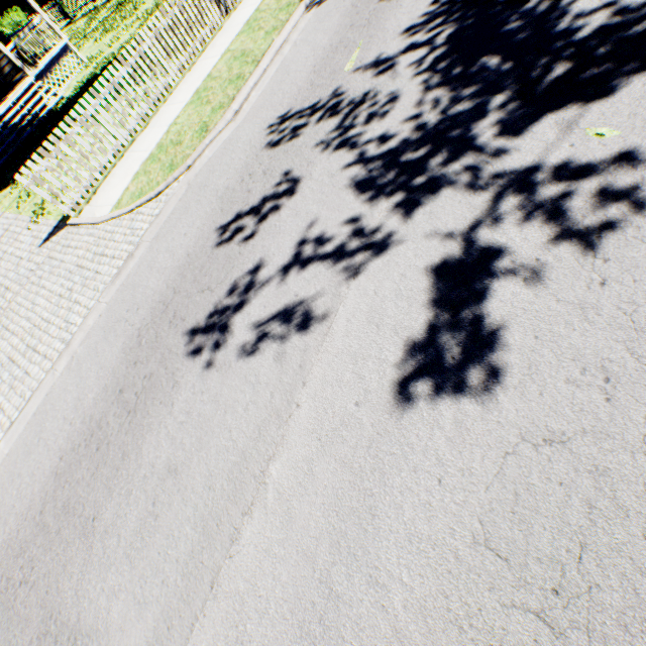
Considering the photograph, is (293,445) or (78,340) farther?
(78,340)

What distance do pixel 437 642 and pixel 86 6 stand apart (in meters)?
39.5

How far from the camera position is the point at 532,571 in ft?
7.08

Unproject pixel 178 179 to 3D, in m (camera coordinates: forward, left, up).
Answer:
(6.65, 2.98, 2.96)

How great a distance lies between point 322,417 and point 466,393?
4.44ft

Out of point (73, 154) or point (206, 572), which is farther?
point (73, 154)

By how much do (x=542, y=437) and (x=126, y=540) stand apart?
13.8ft

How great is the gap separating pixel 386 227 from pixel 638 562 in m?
3.47

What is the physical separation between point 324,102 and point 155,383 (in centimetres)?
541

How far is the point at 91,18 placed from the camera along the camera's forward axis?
22.3 metres

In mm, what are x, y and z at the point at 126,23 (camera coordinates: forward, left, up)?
(16500, 10029, 15288)

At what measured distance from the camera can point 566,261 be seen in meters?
2.92

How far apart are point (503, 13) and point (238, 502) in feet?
24.3

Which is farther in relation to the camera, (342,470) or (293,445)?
(293,445)

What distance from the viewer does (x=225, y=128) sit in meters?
6.84

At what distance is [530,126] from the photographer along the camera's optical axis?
371cm

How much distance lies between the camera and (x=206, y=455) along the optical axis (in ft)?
11.6

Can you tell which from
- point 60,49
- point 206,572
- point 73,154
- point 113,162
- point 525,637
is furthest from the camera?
point 60,49

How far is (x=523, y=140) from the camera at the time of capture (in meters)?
3.67

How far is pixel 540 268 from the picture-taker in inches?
117

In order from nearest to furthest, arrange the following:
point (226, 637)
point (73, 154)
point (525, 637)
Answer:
point (525, 637) < point (226, 637) < point (73, 154)

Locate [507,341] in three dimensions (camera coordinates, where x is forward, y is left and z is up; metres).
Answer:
(2.83, -1.61, -0.16)

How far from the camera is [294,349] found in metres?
3.68
